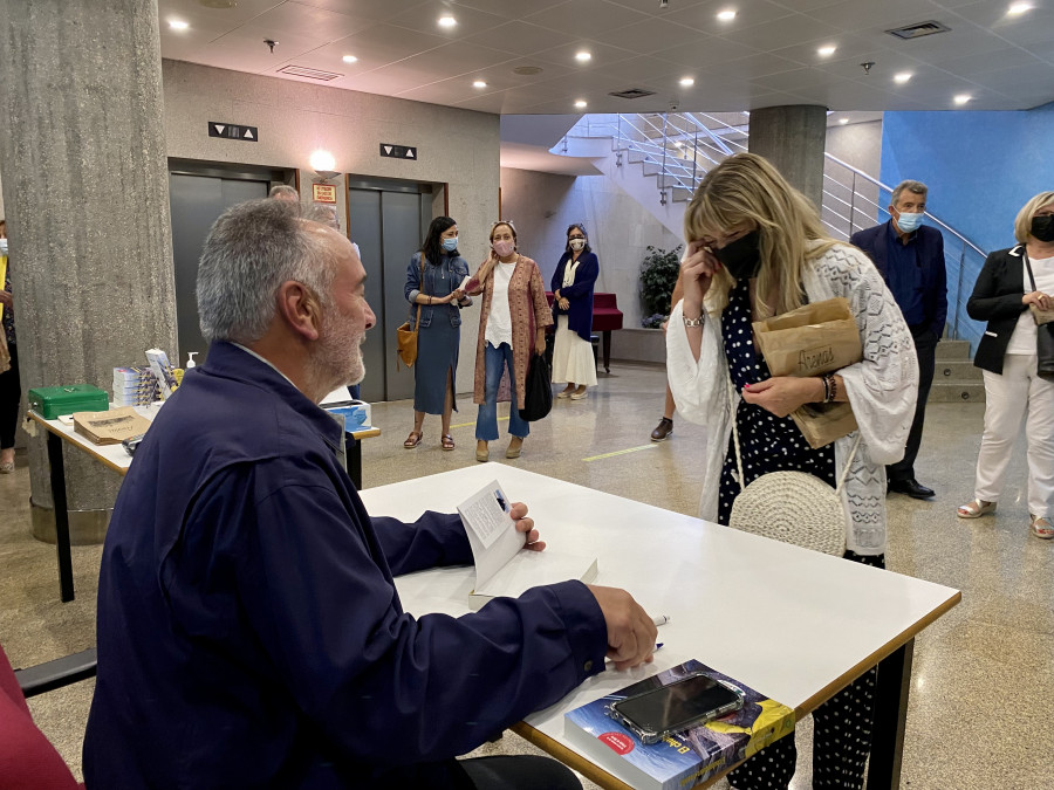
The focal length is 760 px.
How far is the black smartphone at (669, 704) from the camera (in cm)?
98.4
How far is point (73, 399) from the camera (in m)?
3.250
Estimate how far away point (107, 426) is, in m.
2.877
